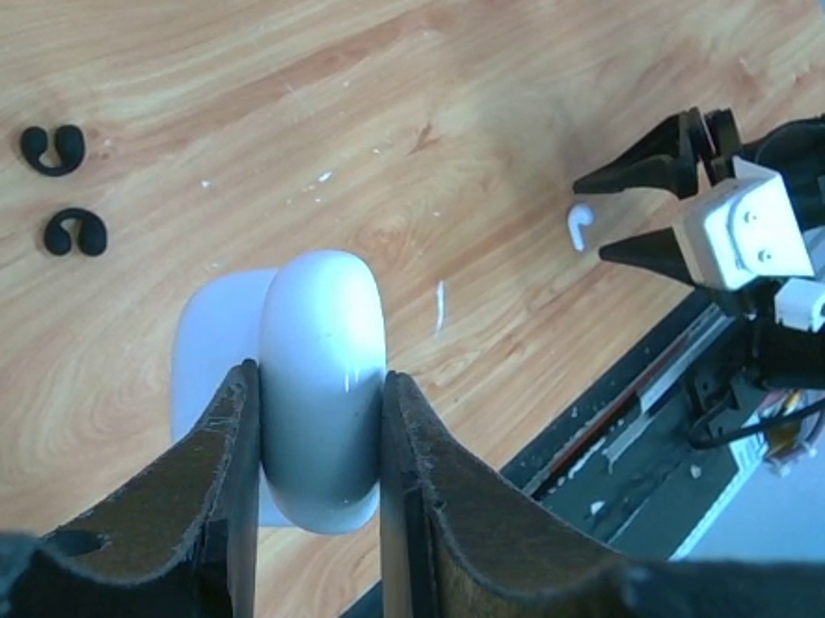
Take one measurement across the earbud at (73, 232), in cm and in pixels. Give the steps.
True size ≈ 2.6 cm
Edge pixels: (43, 232), (105, 232)
Apparent size = 105 - 43 = 62 px
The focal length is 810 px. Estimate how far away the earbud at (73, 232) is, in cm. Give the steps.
Depth = focal length * true size / apparent size = 810 * 2.6 / 62 = 34.0 cm
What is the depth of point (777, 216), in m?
0.368
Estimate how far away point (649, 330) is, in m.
0.587
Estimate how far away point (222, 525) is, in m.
0.082
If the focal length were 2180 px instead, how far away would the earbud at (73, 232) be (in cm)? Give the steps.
Depth = focal length * true size / apparent size = 2180 * 2.6 / 62 = 91.4 cm
